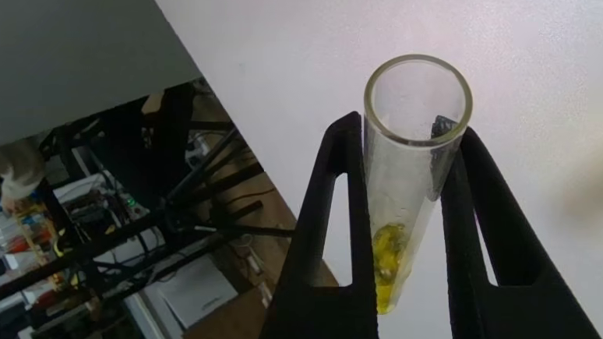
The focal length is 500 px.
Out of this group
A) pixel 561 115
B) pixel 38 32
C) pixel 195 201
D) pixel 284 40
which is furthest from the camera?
pixel 195 201

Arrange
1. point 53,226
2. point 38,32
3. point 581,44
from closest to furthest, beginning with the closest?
point 581,44 < point 38,32 < point 53,226

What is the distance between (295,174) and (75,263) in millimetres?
1024

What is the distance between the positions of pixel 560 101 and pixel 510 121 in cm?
3.1

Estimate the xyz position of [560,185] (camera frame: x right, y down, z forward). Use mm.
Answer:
(135, 8, 248)

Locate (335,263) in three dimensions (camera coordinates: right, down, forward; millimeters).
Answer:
(32, 84, 458)

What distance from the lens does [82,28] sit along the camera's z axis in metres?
0.70

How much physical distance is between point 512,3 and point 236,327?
2.54m

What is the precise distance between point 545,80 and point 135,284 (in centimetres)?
236.2

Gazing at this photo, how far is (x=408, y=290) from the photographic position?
0.39 m

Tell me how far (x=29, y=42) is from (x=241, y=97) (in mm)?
351

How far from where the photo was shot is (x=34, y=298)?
2.08 meters

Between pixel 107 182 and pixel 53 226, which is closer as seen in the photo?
pixel 53 226

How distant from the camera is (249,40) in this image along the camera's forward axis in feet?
1.40

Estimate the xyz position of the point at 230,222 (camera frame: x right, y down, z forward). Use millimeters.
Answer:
(-342, 260, 2568)

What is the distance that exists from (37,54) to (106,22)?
9.5cm

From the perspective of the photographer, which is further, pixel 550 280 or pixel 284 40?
pixel 284 40

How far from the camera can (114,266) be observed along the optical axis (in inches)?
82.78

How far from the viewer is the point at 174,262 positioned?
2.63m

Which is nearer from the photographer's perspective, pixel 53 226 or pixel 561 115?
pixel 561 115

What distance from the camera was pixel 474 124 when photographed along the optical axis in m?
0.28

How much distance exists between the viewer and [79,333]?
2.82 metres

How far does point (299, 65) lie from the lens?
384 mm
